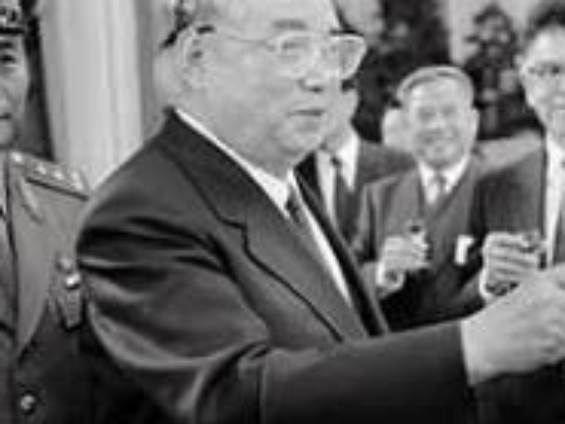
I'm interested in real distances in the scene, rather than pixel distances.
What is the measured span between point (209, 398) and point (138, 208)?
228mm

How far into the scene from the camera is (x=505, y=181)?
10.2 feet

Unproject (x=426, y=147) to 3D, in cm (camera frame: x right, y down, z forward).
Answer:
(43, -19, 461)

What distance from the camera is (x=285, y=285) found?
1.75m

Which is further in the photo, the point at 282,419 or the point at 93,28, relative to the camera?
the point at 93,28

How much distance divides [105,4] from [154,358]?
15.8 ft

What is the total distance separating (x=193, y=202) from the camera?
174 cm

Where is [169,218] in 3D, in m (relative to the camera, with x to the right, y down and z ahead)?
(-0.12, 0.01, 1.70)

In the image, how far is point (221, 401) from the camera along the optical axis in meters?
1.62

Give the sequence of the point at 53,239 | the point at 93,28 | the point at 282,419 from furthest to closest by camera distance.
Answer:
the point at 93,28, the point at 53,239, the point at 282,419

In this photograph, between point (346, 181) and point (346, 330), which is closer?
point (346, 330)

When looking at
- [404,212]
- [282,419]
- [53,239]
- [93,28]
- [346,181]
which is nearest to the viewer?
[282,419]

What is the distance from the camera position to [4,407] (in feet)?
6.08

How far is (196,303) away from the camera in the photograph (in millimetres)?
1667

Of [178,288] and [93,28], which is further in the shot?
[93,28]

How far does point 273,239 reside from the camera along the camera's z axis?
1.77 meters

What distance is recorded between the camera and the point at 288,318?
5.66 ft

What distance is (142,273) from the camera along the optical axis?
169 cm

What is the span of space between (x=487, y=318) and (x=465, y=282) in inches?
52.6

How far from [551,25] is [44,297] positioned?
5.48 ft

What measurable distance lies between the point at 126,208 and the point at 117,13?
4851 millimetres

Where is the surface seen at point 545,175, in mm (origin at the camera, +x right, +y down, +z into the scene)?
(534, -74, 3076)

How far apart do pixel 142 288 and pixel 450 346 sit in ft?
1.12
